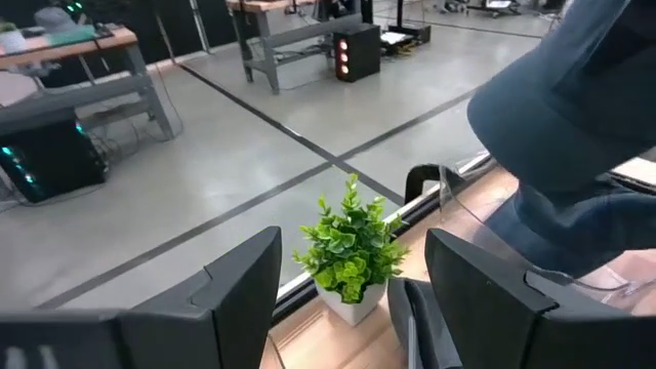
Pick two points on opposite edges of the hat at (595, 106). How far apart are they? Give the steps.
Physical size ≈ 14.0 cm
Opposite edges: (539, 45), (639, 154)
Size in pixels = √((639 − 539)² + (154 − 45)²) = 148 px
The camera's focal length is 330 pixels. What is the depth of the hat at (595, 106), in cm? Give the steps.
Depth = focal length × physical size / size in pixels = 330 × 14.0 / 148 = 31.2 cm
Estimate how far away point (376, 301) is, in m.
0.408
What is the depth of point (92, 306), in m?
1.504
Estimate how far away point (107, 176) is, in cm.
241.6
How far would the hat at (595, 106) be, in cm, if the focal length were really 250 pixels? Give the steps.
Depth = focal length × physical size / size in pixels = 250 × 14.0 / 148 = 23.6 cm
